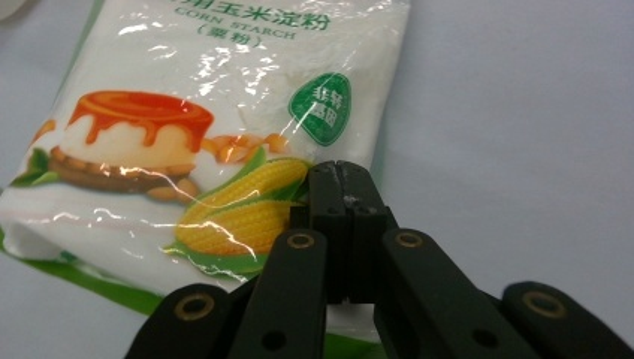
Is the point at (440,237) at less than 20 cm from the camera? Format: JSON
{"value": true}
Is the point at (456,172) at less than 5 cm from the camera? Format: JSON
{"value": false}
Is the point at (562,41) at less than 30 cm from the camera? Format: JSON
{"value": true}
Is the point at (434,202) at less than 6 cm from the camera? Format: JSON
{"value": false}
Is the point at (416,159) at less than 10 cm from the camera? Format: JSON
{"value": false}
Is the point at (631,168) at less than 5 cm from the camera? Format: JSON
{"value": false}
